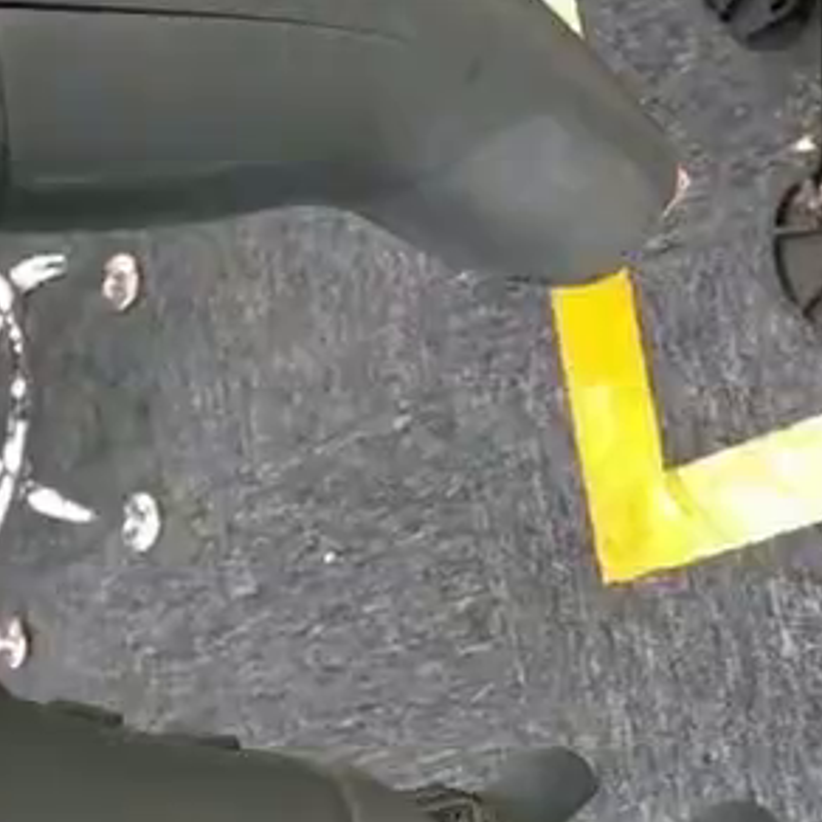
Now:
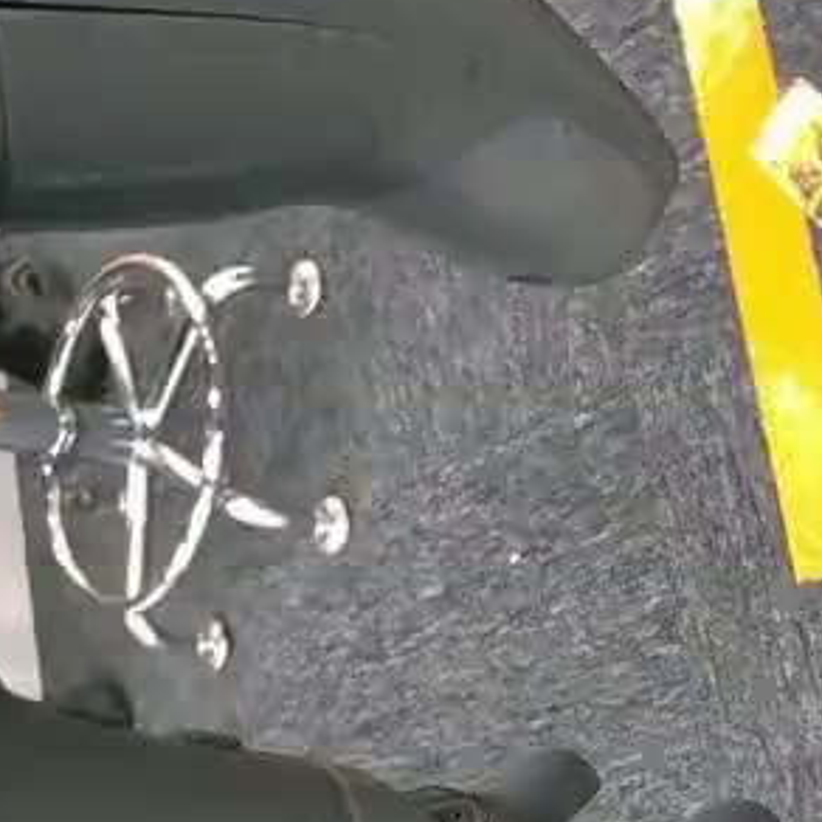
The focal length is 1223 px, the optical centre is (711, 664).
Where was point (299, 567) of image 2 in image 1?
[107, 563]
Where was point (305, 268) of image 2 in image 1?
[121, 262]
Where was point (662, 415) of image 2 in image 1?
[478, 420]
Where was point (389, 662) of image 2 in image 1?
[198, 661]
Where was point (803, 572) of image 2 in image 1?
[611, 574]
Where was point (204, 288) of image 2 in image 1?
[11, 276]
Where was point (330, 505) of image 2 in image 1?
[141, 501]
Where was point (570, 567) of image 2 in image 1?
[384, 567]
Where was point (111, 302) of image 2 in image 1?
out of view
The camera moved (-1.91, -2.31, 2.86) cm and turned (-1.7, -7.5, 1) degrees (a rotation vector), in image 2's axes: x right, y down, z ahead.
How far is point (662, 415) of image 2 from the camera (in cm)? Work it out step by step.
In image 1: (478, 420)
Lens distortion: small
Without the rotation = (478, 420) rotated by (1.7, 7.5, -1) degrees = (635, 389)
Parallax in x = 635 - 662 = -27 px
Pixels from centre = 635 - 711 = -76 px
Depth = (focal length * move right - pixels from centre * move ahead) / parallax = (1223 * (-1.91) - (-76) * 2.86) / (-27) = (-2335.93 - (-217.36)) / (-27) = -2118.57 / (-27) = 78.5 cm
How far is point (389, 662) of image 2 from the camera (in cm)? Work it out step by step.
In image 1: (198, 661)
Lens distortion: small
Without the rotation = (198, 661) rotated by (1.7, 7.5, -1) degrees = (377, 633)
Parallax in y = 633 - 662 = -29 px
Pixels from centre = 633 - 664 = -31 px
Depth = (focal length * move down - pixels from centre * move ahead) / parallax = (1223 * (-2.31) - (-31) * 2.86) / (-29) = (-2825.13 - (-88.66)) / (-29) = -2736.47 / (-29) = 94.4 cm
